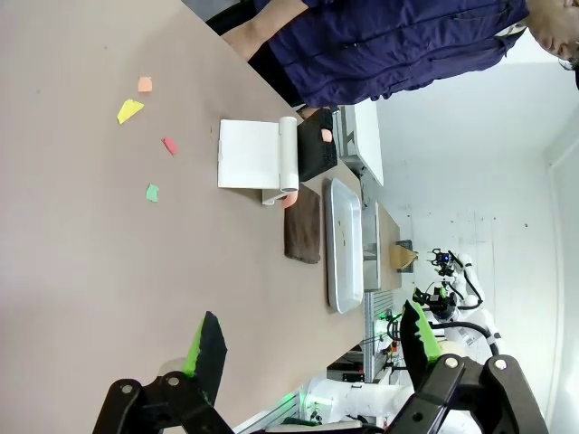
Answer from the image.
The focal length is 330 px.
Operator: I'd like to know the distance between the scraps near (128, 110) and point (533, 268).
Robot: 3.802 m
Operator: I'd like to know the distance between the table near (91, 270) and point (507, 155).
Robot: 3.953 m
Operator: I'd like to know the distance between point (393, 241) and point (503, 153).
Robot: 1.779 m
Operator: I'd like to know the distance between point (149, 146) and point (42, 81).
Robot: 0.140 m
